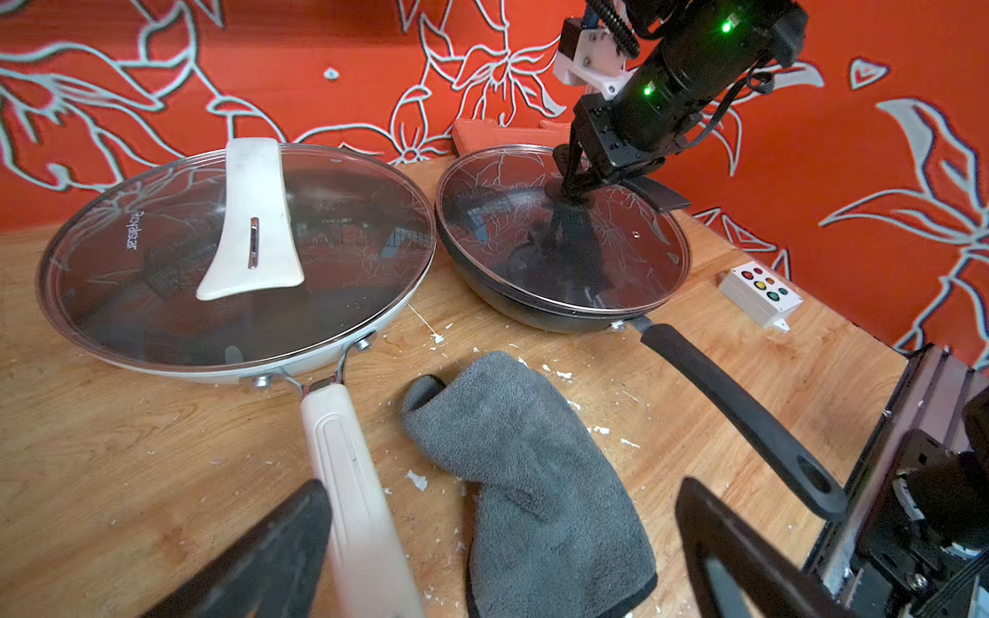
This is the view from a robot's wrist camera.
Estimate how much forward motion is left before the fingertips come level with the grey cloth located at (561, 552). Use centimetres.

8.8 cm

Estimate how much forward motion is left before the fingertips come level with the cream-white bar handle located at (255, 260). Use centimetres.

15.2 cm

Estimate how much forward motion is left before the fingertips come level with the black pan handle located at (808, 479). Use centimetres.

8.8 cm

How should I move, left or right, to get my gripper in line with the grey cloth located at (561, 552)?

Right

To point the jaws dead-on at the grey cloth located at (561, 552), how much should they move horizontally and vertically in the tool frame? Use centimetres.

Right by 4.6 cm; down by 18.7 cm

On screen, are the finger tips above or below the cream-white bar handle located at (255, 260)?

Below

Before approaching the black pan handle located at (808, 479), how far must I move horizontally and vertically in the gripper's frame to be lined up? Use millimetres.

Right by 201 mm; down by 112 mm

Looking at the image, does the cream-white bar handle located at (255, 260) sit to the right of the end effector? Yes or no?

No

